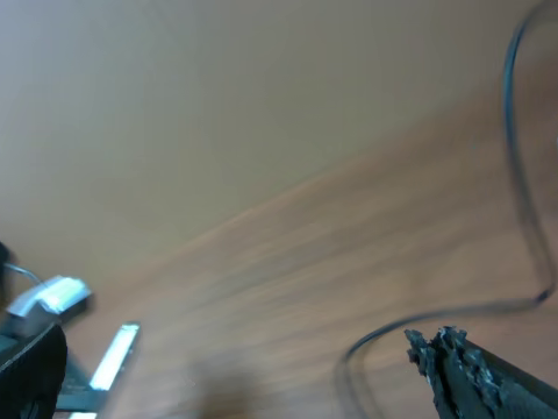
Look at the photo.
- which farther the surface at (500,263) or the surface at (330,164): the surface at (330,164)
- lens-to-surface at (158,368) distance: 44.4 cm
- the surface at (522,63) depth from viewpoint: 53.5 cm
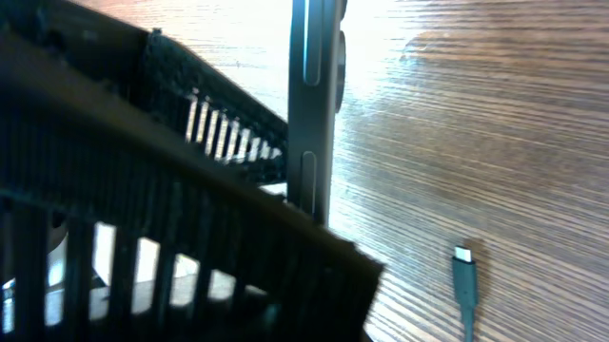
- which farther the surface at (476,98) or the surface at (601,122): the surface at (476,98)
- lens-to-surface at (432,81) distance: 16.1 cm
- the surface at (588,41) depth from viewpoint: 12.3 cm
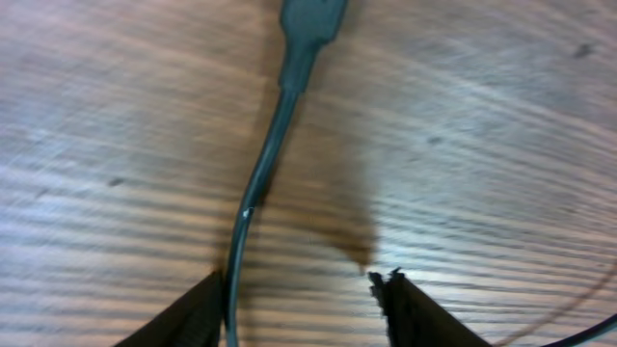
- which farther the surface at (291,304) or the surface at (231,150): the surface at (291,304)
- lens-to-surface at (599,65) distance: 8.1 cm
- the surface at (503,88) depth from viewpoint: 7.9 cm
